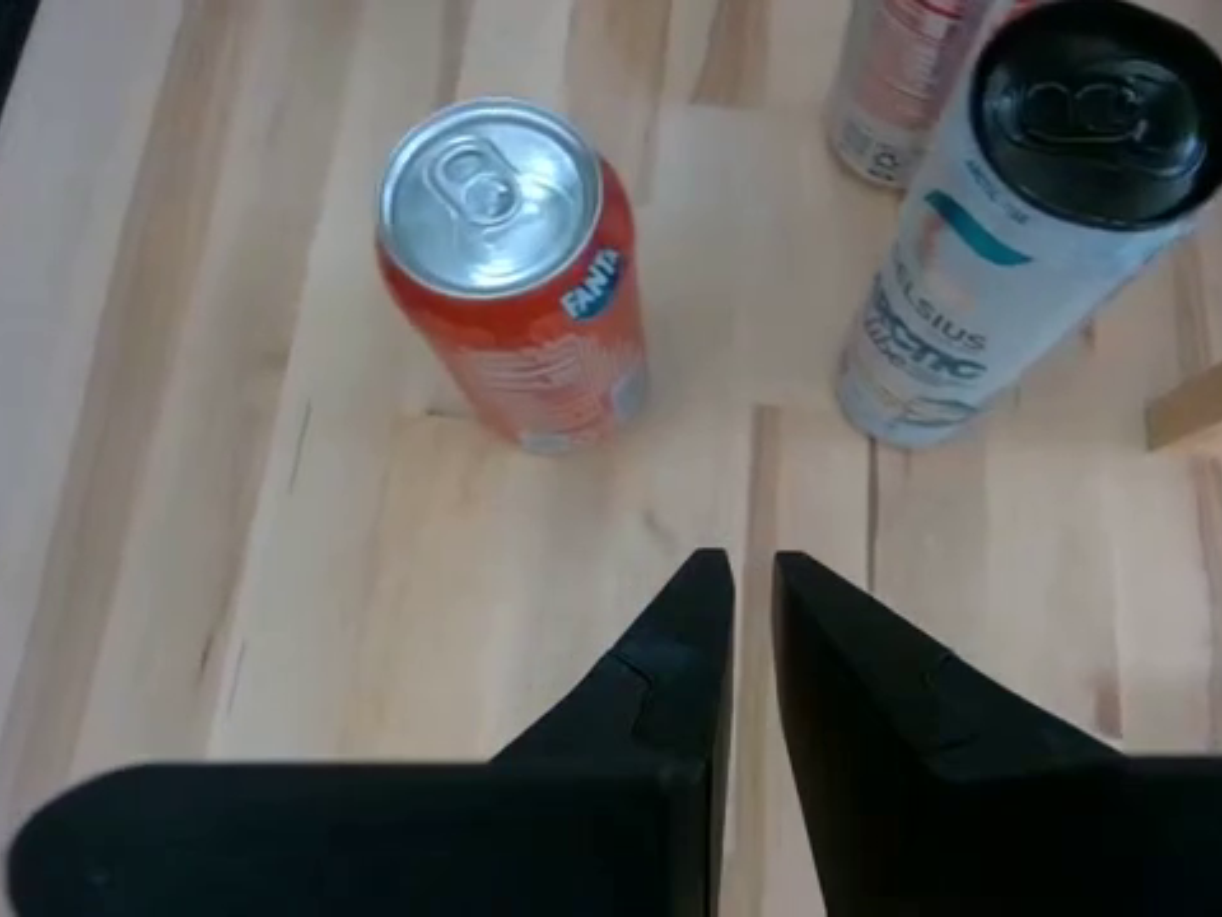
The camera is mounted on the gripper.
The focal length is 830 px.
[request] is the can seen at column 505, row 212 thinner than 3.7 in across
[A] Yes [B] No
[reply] A
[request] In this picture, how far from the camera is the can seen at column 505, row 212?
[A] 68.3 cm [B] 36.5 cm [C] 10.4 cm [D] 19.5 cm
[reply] D
